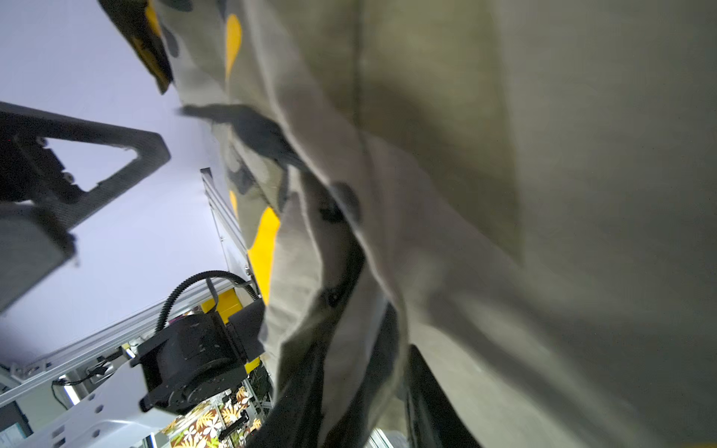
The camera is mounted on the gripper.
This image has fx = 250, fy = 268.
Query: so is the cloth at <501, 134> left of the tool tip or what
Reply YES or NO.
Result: NO
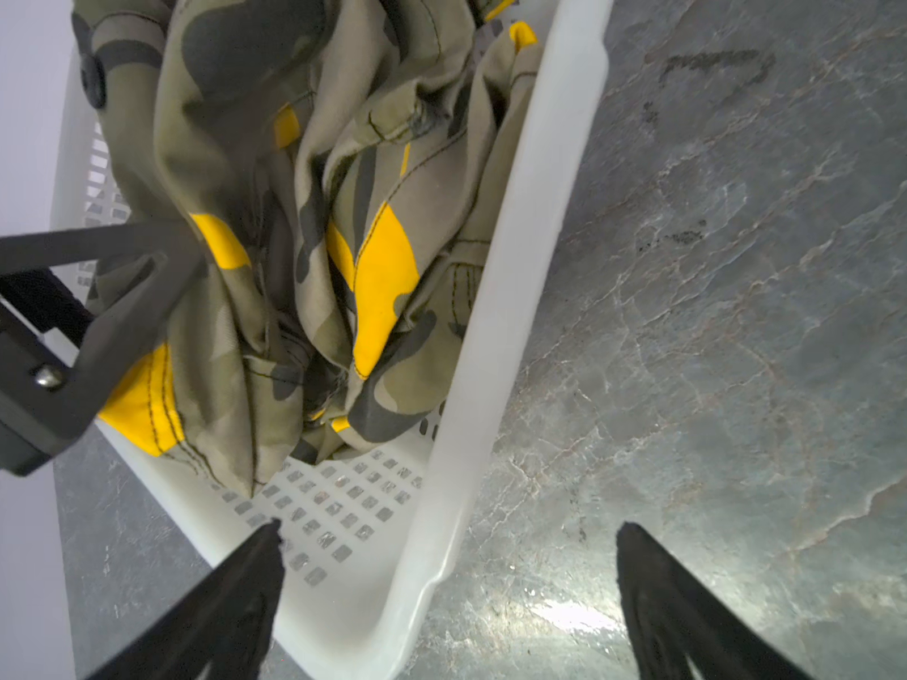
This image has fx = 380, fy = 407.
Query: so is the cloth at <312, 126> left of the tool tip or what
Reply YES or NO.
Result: YES
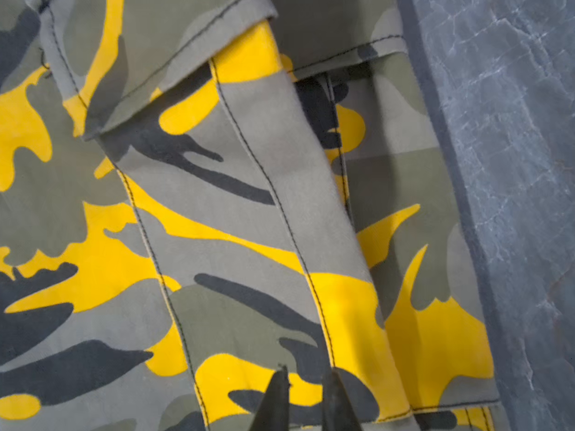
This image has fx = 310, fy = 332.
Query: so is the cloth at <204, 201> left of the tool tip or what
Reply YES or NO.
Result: YES
